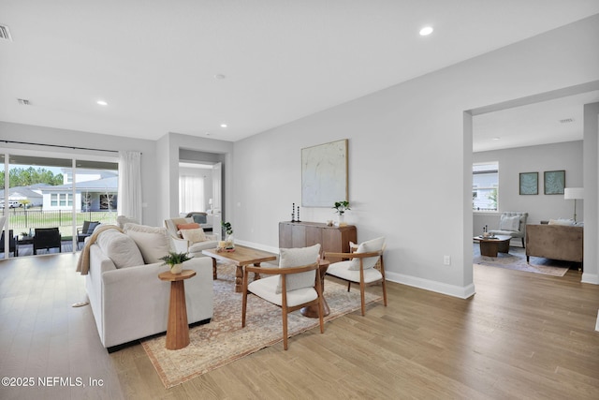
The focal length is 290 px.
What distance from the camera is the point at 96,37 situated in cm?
289

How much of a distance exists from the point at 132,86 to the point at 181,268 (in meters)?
3.19

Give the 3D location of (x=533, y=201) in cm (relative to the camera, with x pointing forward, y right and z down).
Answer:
(757, 621, 5)

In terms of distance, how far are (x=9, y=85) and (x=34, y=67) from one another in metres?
1.00

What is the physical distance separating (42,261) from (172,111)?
13.0 ft

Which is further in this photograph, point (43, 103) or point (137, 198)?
point (137, 198)

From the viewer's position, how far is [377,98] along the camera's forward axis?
4430 mm

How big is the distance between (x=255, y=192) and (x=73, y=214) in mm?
4277

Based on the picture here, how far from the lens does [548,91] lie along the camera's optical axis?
2916 mm

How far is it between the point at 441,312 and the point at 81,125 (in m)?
7.46

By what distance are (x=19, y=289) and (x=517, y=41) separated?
684cm

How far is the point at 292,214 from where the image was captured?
5961mm

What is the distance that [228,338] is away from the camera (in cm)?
251

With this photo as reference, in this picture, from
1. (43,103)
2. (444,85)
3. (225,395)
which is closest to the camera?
(225,395)

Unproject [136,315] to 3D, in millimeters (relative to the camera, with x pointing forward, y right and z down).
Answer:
(2385, -1364, 962)

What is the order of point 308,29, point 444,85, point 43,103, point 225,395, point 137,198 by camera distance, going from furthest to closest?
point 137,198
point 43,103
point 444,85
point 308,29
point 225,395

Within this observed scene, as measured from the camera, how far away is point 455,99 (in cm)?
355

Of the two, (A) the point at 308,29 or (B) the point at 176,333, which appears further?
(A) the point at 308,29

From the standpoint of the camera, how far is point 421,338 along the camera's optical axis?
2.52 m

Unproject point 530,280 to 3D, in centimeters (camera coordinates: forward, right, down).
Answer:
(429, 347, 121)

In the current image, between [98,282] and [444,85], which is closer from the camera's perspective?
[98,282]

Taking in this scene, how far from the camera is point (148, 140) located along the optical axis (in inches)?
298

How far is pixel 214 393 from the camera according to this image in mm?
1812
